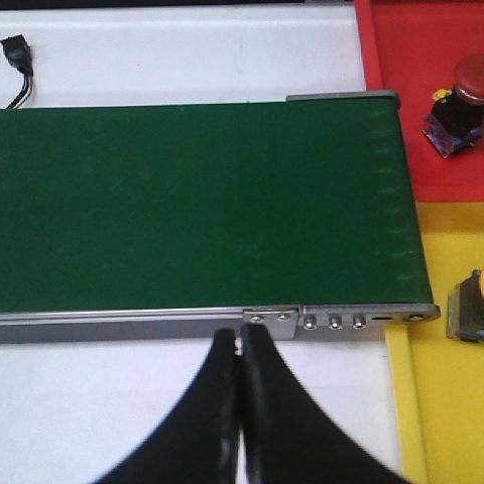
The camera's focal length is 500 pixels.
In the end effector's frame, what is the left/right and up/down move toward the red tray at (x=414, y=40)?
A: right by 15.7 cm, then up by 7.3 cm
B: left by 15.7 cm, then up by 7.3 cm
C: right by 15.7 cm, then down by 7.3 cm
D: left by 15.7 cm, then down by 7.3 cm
A
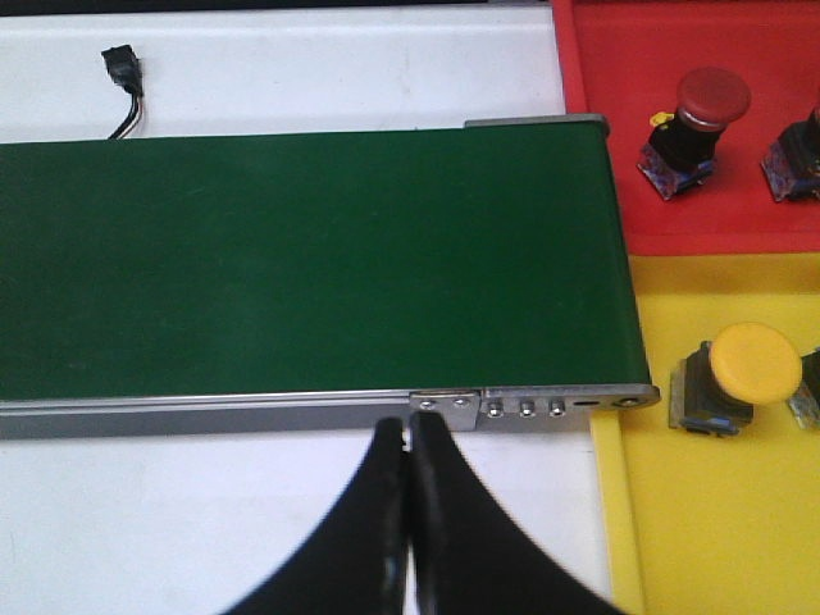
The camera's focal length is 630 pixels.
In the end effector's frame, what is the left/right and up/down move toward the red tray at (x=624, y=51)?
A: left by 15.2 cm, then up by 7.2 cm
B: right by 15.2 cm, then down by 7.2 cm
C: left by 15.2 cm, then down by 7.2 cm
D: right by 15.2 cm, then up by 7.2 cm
D
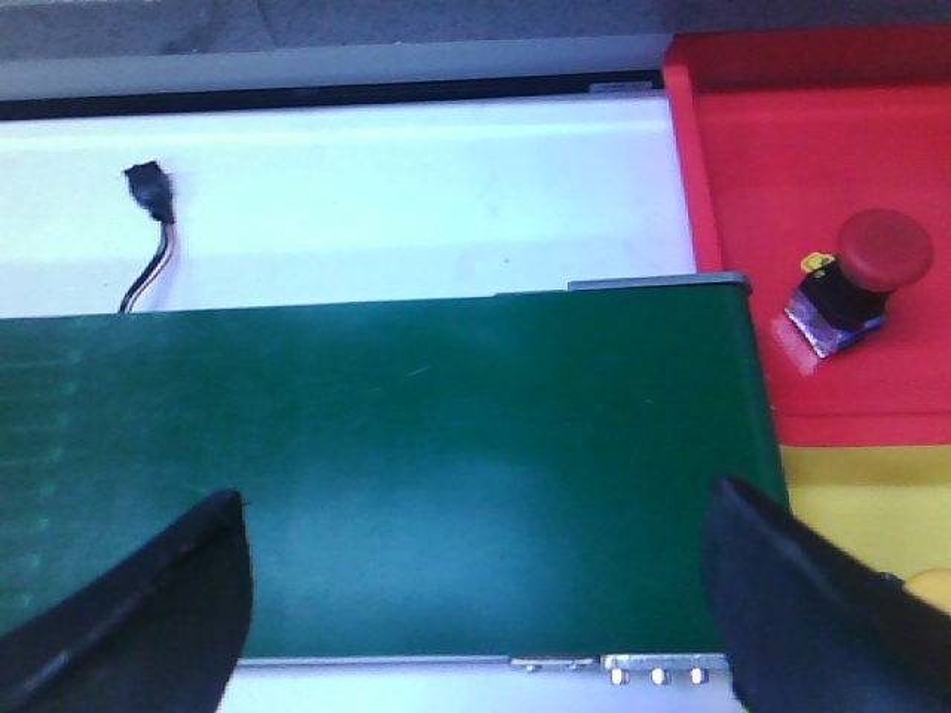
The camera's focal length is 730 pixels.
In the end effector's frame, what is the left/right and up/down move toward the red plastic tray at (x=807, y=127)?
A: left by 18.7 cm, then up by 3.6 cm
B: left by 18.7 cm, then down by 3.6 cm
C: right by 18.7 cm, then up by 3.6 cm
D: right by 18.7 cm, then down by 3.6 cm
C
